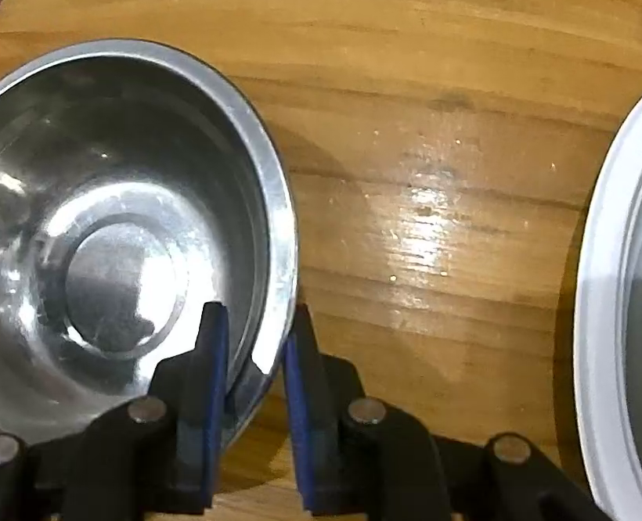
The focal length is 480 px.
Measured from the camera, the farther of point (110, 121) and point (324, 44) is point (324, 44).
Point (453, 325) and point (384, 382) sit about 3.2 cm from each other.
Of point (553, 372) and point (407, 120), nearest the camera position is point (553, 372).
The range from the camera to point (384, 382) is 16.7 cm.
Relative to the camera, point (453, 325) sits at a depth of 16.8 cm.
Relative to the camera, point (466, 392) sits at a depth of 16.2 cm.
